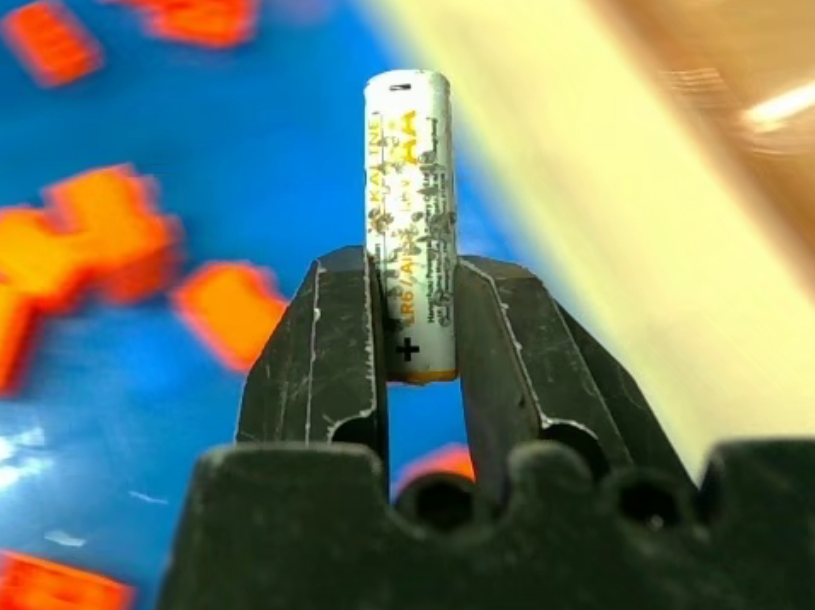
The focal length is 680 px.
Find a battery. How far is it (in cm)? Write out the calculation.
Pixel: (411, 217)
Edge pixels: (411, 70), (411, 382)
Span in the image = 382 - 70 = 312 px
True span: about 5.2 cm
Depth = focal length * true span / span in the image = 680 * 5.2 / 312 = 11.3 cm
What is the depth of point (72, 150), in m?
0.234
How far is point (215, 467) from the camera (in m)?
0.060
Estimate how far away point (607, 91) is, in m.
0.292
